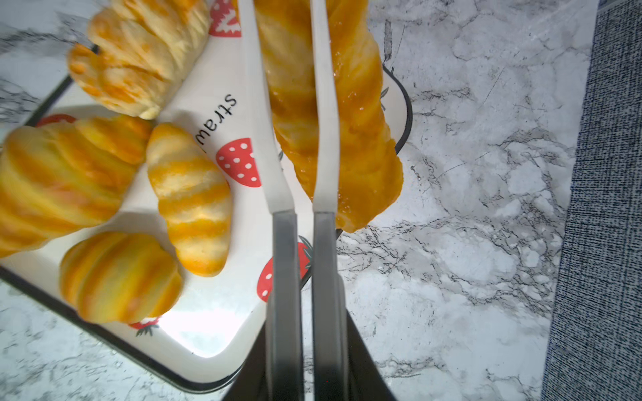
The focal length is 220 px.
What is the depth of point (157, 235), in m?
0.214
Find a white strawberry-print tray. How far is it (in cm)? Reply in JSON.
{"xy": [195, 344], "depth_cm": 22.1}
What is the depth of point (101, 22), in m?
0.158
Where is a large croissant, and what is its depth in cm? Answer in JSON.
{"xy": [68, 166], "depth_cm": 16.2}
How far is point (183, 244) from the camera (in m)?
0.189
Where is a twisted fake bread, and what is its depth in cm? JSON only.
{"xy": [190, 185], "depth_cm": 18.7}
